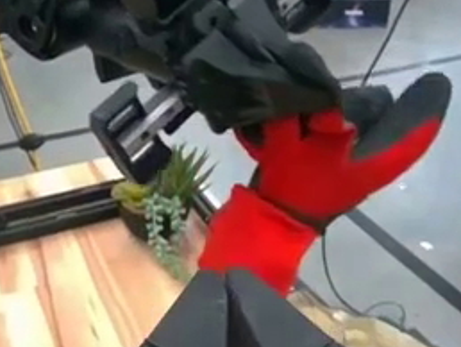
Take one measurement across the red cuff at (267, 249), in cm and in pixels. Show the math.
Real size ≈ 6.1 cm
Edge pixels: (211, 221), (299, 265)
Size in the image = √((299 − 211)² + (265 − 221)²) = 98 px
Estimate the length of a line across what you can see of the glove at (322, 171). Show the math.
Real size ≈ 6.9 cm
Edge pixels: (271, 121), (355, 204)
Size in the image = √((355 − 271)² + (204 − 121)²) = 118 px
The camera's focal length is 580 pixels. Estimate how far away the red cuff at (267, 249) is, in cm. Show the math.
Depth = focal length × real size ÷ size in the image = 580 × 6.1 ÷ 98 = 36.1 cm
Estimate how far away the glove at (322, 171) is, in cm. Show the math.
Depth = focal length × real size ÷ size in the image = 580 × 6.9 ÷ 118 = 33.9 cm
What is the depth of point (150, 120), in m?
0.334
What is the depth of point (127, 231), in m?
0.823
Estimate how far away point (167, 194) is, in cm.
75.4
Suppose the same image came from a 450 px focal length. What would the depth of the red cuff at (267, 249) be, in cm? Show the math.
Depth = focal length × real size ÷ size in the image = 450 × 6.1 ÷ 98 = 28.0 cm
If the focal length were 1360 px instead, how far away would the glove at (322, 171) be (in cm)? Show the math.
Depth = focal length × real size ÷ size in the image = 1360 × 6.9 ÷ 118 = 79.5 cm
